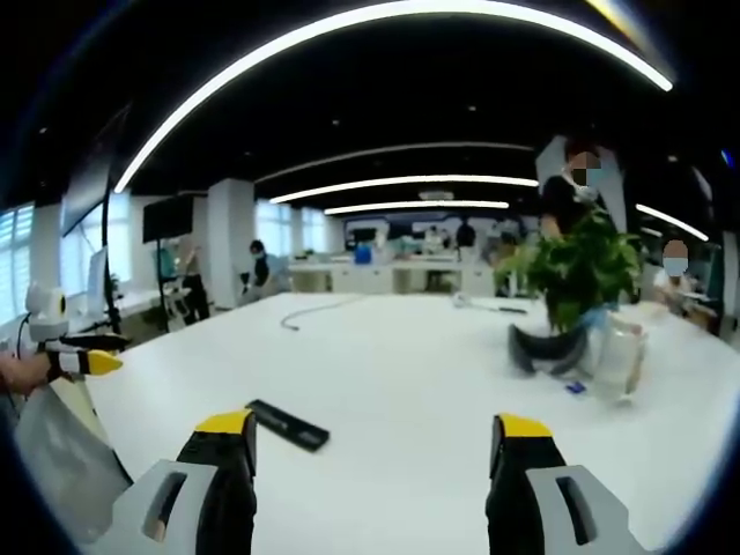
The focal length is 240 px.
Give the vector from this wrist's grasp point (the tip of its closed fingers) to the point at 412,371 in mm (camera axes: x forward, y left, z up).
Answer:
(330, -69, -89)

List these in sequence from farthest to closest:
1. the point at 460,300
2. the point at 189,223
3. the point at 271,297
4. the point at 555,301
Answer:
the point at 189,223 → the point at 271,297 → the point at 460,300 → the point at 555,301

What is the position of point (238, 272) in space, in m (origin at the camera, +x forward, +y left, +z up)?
(3.639, 2.191, 0.420)

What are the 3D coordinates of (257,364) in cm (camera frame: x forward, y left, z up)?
(49.4, 25.4, -15.1)

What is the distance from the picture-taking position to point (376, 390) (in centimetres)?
40.1

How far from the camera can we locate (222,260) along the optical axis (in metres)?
3.491

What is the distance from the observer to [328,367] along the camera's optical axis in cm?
48.9

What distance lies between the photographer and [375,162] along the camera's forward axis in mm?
3912

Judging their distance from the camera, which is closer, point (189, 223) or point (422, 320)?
point (422, 320)

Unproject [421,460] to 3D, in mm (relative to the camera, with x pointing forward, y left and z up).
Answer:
(238, -59, -192)

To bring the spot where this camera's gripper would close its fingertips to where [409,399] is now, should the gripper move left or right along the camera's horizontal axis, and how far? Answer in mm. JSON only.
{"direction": "right", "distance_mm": 51}

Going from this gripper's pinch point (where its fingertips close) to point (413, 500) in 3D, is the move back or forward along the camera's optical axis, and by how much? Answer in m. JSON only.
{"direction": "forward", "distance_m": 0.055}

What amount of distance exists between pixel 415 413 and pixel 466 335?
351 mm

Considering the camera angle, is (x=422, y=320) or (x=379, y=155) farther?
(x=379, y=155)

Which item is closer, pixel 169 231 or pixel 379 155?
pixel 169 231

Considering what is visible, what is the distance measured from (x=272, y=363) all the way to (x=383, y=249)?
3.067 metres

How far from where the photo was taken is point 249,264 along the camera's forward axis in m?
3.843

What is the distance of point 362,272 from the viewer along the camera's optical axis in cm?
283.8

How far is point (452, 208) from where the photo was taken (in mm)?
5074

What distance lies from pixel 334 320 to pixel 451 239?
4.821 m

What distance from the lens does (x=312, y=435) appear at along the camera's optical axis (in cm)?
27.1

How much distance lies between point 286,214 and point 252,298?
10.543 feet

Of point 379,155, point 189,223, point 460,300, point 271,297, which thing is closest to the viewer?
point 460,300

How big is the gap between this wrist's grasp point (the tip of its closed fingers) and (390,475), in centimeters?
17.0

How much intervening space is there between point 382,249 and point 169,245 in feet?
8.799

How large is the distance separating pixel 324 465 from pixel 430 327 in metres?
0.536

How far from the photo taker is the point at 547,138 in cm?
209.0
